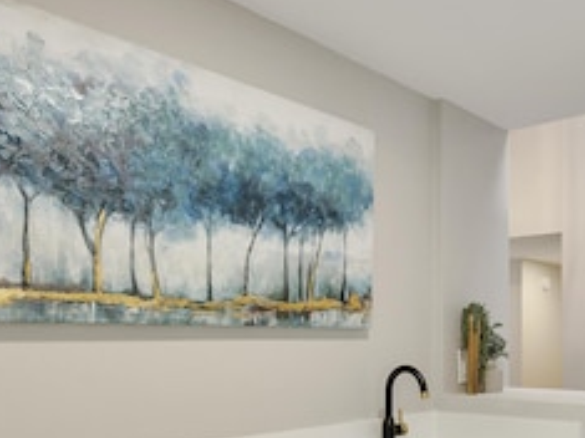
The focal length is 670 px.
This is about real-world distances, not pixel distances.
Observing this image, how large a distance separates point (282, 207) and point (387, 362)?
0.66 meters

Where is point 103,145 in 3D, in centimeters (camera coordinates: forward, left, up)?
(176, 40, 15)

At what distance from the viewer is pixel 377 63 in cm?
234

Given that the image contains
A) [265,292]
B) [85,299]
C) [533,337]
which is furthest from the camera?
[533,337]

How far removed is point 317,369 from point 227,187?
2.00 ft

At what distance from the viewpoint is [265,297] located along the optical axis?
1990 mm

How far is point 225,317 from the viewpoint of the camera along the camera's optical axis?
1.90 m

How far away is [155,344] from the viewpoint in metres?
1.79

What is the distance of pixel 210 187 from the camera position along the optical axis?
1918mm

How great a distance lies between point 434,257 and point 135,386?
119 centimetres

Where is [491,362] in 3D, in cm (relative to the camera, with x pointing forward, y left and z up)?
(246, -76, -55)

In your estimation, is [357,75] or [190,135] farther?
[357,75]

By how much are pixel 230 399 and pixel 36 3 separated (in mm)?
1009

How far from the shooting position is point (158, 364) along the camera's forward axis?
5.87 ft

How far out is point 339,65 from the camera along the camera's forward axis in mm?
2310

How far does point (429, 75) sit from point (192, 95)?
865 millimetres

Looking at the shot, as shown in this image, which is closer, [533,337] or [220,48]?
[220,48]

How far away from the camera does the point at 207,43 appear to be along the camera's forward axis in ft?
6.60

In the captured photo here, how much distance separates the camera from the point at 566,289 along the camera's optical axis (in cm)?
522

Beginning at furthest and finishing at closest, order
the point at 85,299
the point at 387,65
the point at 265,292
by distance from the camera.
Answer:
the point at 387,65 → the point at 265,292 → the point at 85,299

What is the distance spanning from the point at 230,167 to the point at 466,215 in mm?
1033

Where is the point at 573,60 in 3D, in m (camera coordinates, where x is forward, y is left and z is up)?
(2.13, -0.91, 0.52)

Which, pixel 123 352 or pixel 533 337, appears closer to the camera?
pixel 123 352
